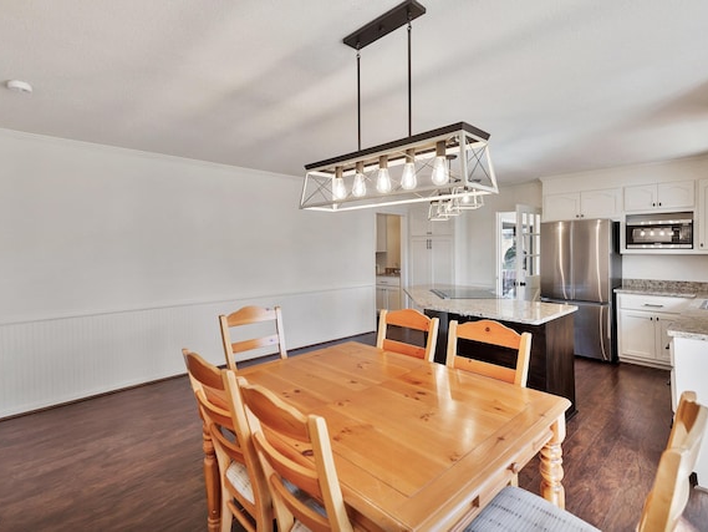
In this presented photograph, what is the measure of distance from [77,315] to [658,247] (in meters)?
6.08

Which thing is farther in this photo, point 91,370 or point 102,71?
point 91,370

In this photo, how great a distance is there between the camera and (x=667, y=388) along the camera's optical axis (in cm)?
352

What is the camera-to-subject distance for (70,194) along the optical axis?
11.3 feet

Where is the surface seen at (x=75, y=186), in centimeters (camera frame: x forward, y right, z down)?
(347, -254, -73)

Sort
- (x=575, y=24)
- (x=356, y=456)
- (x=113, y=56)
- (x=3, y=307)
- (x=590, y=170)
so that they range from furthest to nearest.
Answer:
1. (x=590, y=170)
2. (x=3, y=307)
3. (x=113, y=56)
4. (x=575, y=24)
5. (x=356, y=456)

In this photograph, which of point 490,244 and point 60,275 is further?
point 490,244

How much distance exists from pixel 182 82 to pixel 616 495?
3417 mm

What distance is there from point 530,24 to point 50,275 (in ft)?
13.3

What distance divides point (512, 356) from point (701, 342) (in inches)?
42.6

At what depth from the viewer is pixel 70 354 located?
3.46 meters

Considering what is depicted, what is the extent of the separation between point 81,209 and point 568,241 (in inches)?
207

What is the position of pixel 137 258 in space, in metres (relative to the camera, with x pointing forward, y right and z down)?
(3.83, -2.18, -0.08)

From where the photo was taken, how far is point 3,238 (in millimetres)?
3156

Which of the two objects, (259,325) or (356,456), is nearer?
(356,456)

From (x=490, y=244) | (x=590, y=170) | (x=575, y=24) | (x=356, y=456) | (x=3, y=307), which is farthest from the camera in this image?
(x=490, y=244)

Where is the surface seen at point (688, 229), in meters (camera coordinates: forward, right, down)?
(4.02, 3.67, -0.40)

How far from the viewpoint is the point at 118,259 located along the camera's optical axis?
372 centimetres

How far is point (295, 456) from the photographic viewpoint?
1.09 m

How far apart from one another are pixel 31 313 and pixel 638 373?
5933 mm

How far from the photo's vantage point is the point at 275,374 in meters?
1.93

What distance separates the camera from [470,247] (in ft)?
20.0

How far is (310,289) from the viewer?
5281 millimetres
